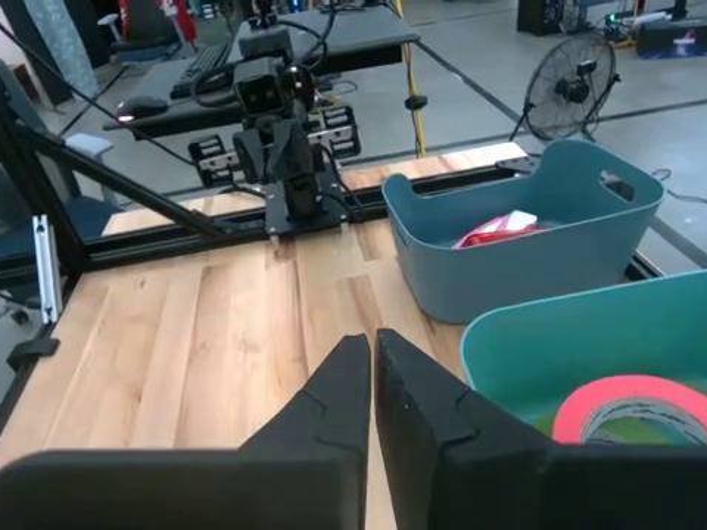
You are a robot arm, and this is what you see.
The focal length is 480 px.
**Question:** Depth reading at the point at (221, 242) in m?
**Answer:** 0.725

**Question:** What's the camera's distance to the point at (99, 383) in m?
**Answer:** 0.526

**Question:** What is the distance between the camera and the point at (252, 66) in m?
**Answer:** 0.492

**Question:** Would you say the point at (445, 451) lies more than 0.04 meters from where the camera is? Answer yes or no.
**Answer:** Yes.

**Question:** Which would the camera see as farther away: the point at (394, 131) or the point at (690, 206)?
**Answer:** point at (394, 131)

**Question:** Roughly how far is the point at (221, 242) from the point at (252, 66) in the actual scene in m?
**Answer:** 0.306

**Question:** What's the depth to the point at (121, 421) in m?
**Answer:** 0.479

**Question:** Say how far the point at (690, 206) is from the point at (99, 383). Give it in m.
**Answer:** 2.438

